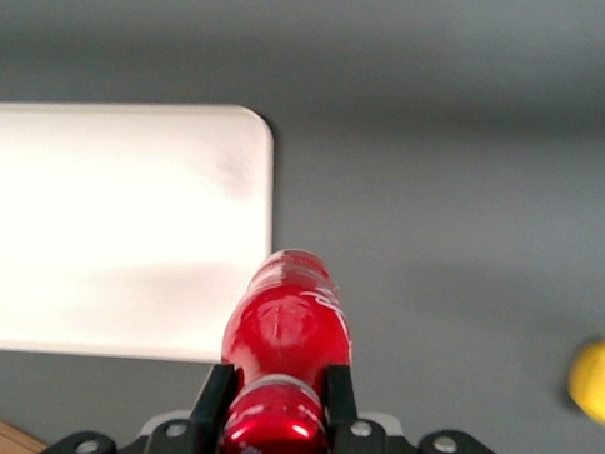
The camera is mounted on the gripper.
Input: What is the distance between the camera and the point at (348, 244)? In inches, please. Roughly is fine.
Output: Maybe 20 inches.
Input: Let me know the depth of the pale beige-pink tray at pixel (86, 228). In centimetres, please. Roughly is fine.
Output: Its depth is about 52 centimetres.
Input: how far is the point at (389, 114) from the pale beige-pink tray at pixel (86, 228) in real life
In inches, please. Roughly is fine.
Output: I get 14 inches.
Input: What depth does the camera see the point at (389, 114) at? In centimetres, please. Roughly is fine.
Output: About 49 centimetres from the camera.
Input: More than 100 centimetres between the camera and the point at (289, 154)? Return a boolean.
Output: False
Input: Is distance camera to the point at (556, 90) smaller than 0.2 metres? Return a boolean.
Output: False
